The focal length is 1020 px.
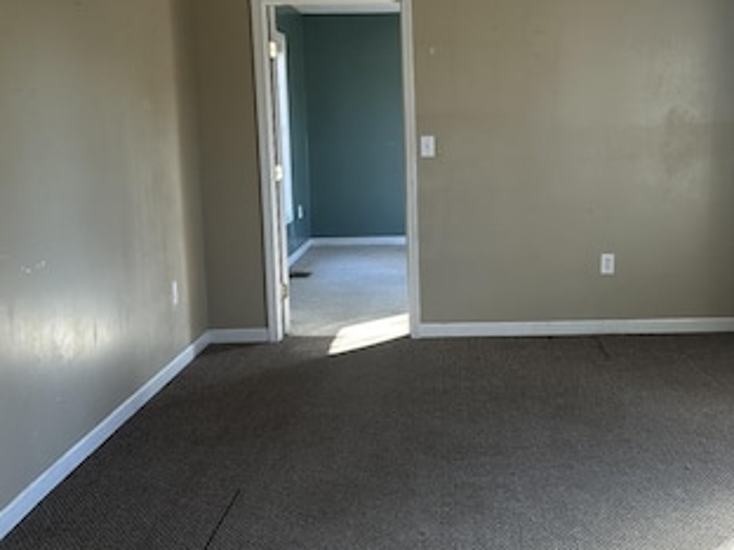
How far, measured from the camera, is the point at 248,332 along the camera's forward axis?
20.0ft

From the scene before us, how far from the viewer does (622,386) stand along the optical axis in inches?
187

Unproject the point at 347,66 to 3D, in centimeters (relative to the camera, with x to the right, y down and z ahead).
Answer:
(-19, -209, 1024)

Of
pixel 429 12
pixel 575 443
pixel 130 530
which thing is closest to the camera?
pixel 130 530

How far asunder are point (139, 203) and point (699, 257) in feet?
10.3

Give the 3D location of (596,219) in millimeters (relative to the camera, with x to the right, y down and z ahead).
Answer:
(1336, -322, 5816)

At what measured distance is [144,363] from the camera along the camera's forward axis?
191 inches

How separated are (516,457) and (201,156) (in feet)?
9.61

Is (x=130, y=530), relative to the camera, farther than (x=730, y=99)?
No

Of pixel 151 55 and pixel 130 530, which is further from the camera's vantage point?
pixel 151 55

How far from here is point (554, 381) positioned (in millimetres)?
4887

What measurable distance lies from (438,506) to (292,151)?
6735 millimetres

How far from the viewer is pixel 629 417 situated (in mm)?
4265

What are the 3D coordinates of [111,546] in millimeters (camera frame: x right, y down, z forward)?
(-782, 839, 3206)

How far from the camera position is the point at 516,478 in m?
3.60

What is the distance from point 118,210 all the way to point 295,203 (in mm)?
5366

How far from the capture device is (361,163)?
409 inches

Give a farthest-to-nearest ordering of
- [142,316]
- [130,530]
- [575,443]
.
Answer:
[142,316], [575,443], [130,530]

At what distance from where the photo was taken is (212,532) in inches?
129

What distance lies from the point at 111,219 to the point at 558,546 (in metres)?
2.39

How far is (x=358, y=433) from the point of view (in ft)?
13.8

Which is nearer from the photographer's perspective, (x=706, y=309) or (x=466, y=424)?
(x=466, y=424)

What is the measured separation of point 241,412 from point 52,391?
1021 millimetres
